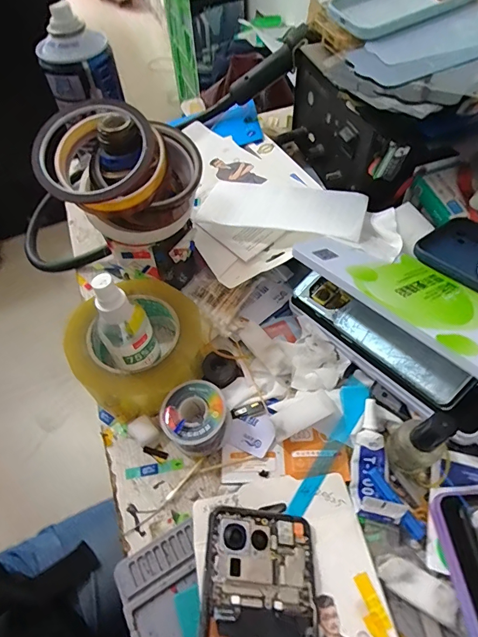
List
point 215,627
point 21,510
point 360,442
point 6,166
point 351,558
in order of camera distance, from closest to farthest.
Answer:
1. point 215,627
2. point 351,558
3. point 360,442
4. point 6,166
5. point 21,510

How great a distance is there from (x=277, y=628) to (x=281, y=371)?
0.178 m

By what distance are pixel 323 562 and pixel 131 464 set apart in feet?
0.541

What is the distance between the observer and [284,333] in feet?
1.287

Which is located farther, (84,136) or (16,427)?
(16,427)

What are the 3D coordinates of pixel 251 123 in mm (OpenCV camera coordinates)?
(17, -270, 546)

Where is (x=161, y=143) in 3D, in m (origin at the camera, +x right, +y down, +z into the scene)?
(-0.060, -0.136, 0.303)

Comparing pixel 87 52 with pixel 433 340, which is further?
pixel 87 52

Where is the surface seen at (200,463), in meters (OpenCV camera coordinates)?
(-0.032, 0.119, 0.332)

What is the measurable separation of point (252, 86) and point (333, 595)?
57.9cm

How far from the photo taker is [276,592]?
0.260m

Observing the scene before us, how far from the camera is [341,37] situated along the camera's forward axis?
0.418m

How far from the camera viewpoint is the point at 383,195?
0.434 meters

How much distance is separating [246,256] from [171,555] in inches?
10.59

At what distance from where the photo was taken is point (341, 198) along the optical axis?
42.6cm

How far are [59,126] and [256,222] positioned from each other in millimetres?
200

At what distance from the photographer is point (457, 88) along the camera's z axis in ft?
1.104

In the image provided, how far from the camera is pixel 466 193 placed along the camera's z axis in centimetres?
41.3

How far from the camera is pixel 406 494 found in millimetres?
312

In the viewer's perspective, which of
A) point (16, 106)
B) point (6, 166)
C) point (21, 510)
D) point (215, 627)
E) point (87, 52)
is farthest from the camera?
point (21, 510)

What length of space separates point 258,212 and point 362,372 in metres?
0.193

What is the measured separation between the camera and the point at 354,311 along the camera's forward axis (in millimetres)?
356

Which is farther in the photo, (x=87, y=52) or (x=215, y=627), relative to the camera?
(x=87, y=52)
